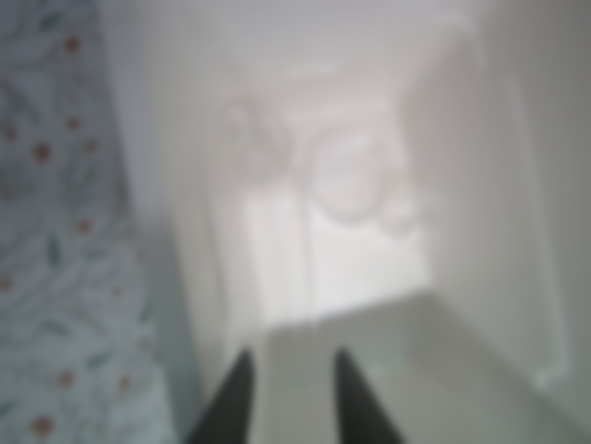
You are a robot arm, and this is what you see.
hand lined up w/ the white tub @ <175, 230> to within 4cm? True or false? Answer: false
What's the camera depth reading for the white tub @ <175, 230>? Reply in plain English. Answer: The camera is separated from the white tub @ <175, 230> by 9.3cm.
